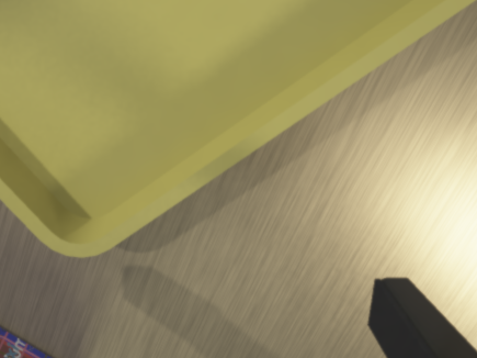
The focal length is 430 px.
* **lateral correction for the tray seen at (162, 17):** 0.3 centimetres to the left
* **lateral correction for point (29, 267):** 4.0 centimetres to the left
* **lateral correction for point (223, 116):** 1.0 centimetres to the right
